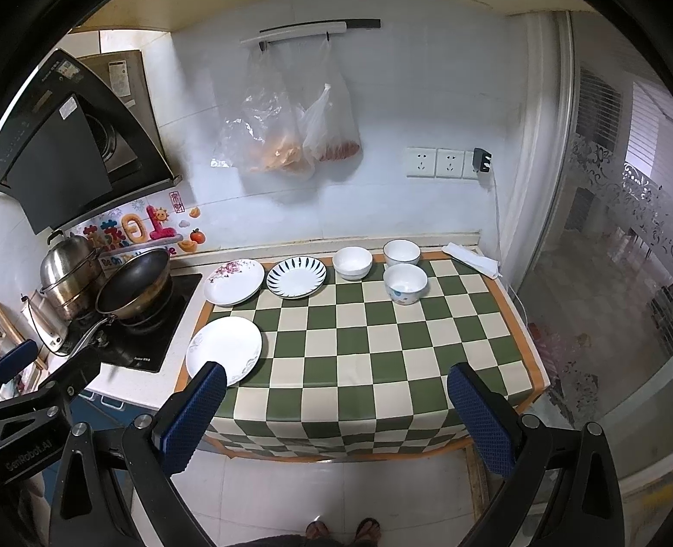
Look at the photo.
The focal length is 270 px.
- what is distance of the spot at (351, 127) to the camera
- 62.0 cm.
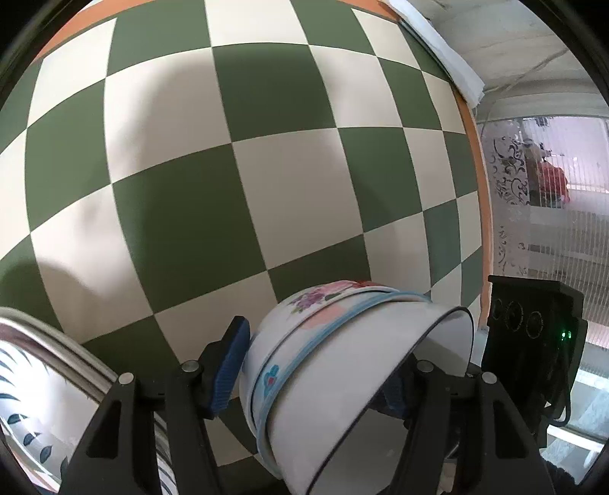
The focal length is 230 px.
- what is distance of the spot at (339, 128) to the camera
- 14.0 cm.
